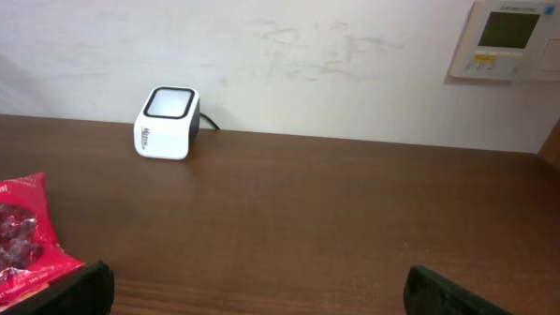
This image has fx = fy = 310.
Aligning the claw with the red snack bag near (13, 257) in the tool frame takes 20.8 centimeters to the left and 10.4 centimeters down.
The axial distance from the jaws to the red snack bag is 12.7 centimeters.
